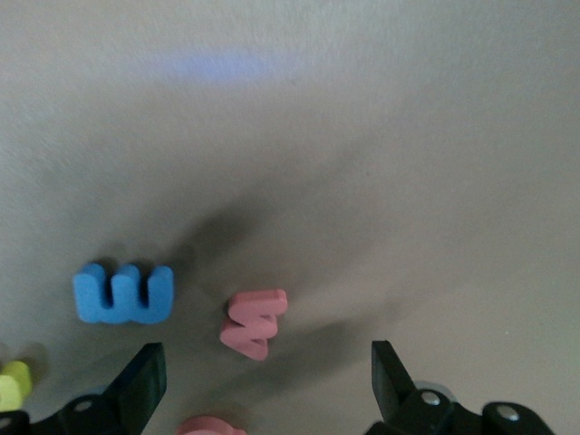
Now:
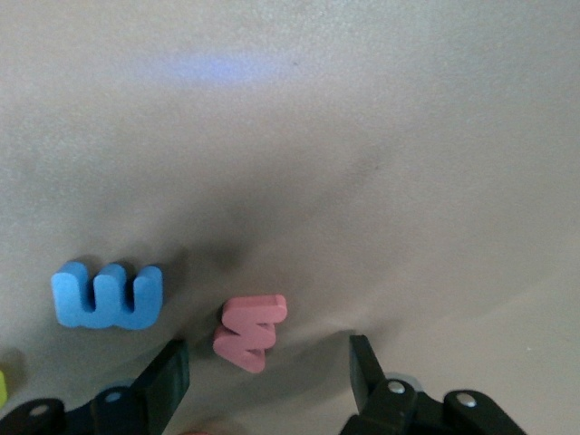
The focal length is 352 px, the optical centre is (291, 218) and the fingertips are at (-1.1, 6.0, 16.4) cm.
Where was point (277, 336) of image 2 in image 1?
[279, 326]
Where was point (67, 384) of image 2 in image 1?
[85, 374]
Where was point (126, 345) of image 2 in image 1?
[140, 338]
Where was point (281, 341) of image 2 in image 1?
[283, 329]
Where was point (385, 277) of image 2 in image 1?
[380, 267]
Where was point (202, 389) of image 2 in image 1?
[210, 376]
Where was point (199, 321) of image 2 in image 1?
[208, 314]
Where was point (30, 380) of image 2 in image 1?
[52, 371]
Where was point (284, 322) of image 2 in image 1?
[285, 313]
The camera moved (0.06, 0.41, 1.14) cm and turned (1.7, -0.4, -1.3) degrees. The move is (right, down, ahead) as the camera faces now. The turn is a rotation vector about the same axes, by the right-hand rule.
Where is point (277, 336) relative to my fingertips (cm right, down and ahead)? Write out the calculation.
Match in image 1: (279, 326)
Lens distortion: small
With the camera's turn undone = (279, 326) rotated by (-1.7, 0.4, 1.3) degrees = (279, 337)
Parallax in x = 279 - 277 = 2 px, too small to triangulate
Estimated depth ~ 15.1 cm
Right of the camera = (x - centre x) * depth / focal length = (277 - 291) * 15.1 / 352 = -0.6 cm
Down from the camera = (y - centre y) * depth / focal length = (336 - 218) * 15.1 / 352 = 5.1 cm
From the fingertips = (right, down, depth) - fingertips = (-0.6, 5.1, 15.1) - (-1.1, 6.0, 16.4) = (0.5, -0.9, -1.3) cm
Between the fingers? maybe
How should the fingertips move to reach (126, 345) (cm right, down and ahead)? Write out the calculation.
Match in image 1: (140, 338)
Lens distortion: small
With the camera's turn undone = (140, 338) rotated by (-1.7, 0.4, 1.3) degrees = (139, 346)
Parallax in x = 139 - 126 = 13 px
Pixels from centre = 139 - 291 = -152 px
Depth = (focal length * move right - pixels from centre * move ahead) / parallax = (352 * 0.06 - (-152) * 1.14) / 13 = (21.12 - (-173.28)) / 13 = 194.4 / 13 = 15.0 cm
Right of the camera = (x - centre x) * depth / focal length = (126 - 291) * 15.0 / 352 = -7.0 cm
Down from the camera = (y - centre y) * depth / focal length = (345 - 218) * 15.0 / 352 = 5.4 cm
From the fingertips = (right, down, depth) - fingertips = (-7.0, 5.4, 15.0) - (-1.1, 6.0, 16.4) = (-5.9, -0.6, -1.4) cm
Between the fingers? no
